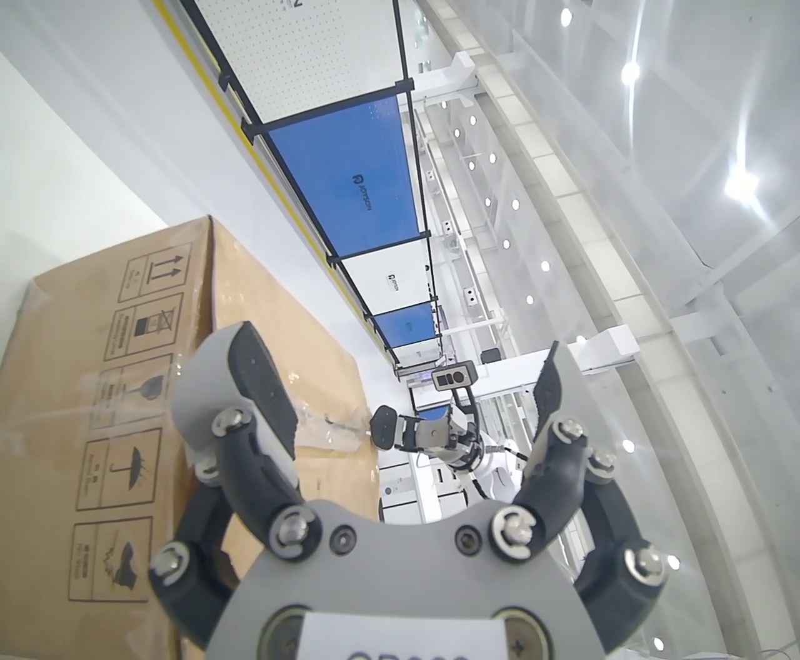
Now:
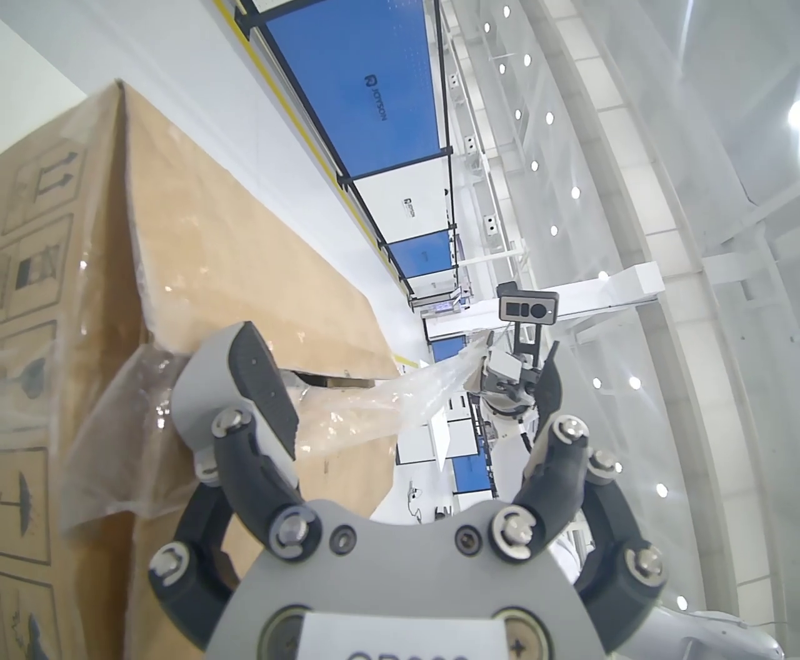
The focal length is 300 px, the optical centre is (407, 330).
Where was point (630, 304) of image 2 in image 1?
[610, 365]
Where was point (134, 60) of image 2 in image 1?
[154, 160]
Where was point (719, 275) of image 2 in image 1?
[688, 333]
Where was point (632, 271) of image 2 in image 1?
[607, 334]
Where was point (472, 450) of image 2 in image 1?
hidden
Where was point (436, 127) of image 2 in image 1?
[415, 214]
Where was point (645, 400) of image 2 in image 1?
[641, 463]
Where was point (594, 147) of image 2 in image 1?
[557, 227]
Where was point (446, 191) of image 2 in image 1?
[427, 267]
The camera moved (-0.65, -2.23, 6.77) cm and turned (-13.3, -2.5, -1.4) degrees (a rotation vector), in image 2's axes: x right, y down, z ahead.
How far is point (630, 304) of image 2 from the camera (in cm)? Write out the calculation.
Match in image 1: (610, 365)
Lens distortion: small
Corrected for the turn = (610, 365) rotated by (13.3, 2.5, 1.4) degrees = (629, 300)
Shift in y = 300 − 304 = -4 px, too small to triangulate
Depth ≈ 486.2 cm
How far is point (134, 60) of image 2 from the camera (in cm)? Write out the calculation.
Match in image 1: (154, 160)
Lens distortion: too large to triangulate
Depth ≈ 88.8 cm
